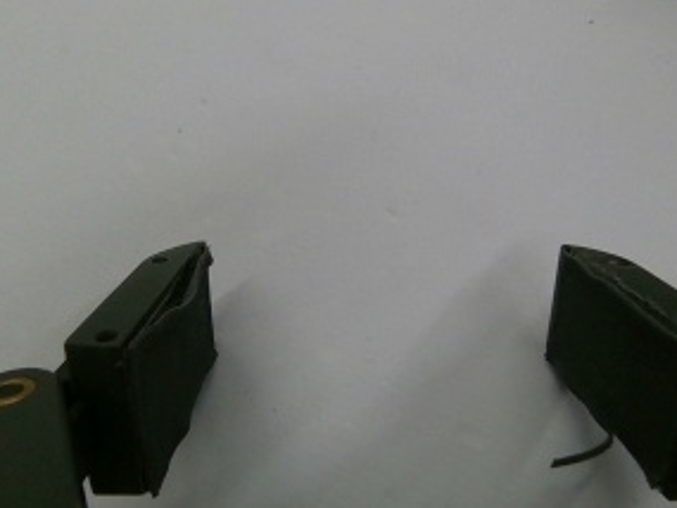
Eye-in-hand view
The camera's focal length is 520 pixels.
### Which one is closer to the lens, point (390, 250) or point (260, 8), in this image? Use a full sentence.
Of point (390, 250) and point (260, 8), the shallower in depth is point (390, 250).

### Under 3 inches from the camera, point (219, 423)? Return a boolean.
false

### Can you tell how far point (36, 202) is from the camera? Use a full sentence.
Looking through the camera, point (36, 202) is about 4.8 inches away.

